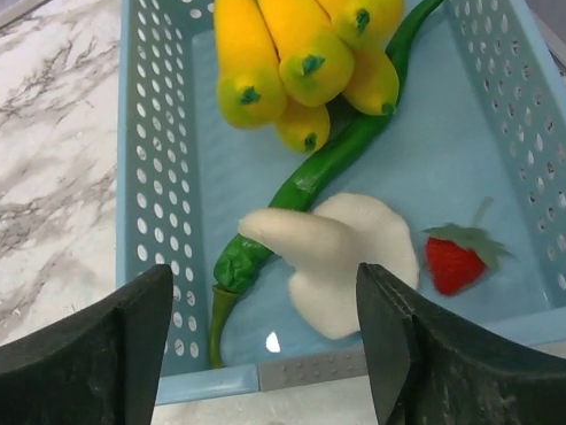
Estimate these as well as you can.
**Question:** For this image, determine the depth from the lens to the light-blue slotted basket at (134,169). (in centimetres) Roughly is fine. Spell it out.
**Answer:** Twenty-four centimetres

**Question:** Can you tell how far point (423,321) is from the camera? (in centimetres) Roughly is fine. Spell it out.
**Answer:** Nine centimetres

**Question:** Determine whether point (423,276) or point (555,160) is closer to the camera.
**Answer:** Point (555,160)

